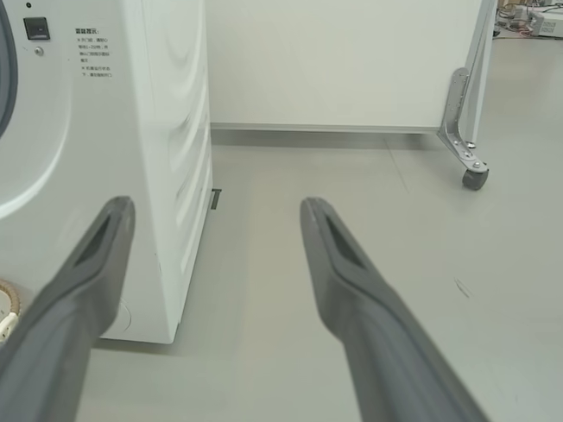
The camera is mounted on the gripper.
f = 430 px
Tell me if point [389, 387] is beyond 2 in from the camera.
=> Yes
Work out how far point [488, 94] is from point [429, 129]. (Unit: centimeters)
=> 49.9 cm
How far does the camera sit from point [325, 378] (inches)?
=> 24.3 in
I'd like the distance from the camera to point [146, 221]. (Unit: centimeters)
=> 46.2 cm
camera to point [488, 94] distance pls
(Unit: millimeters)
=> 1494 mm
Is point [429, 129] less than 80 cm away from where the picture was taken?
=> No
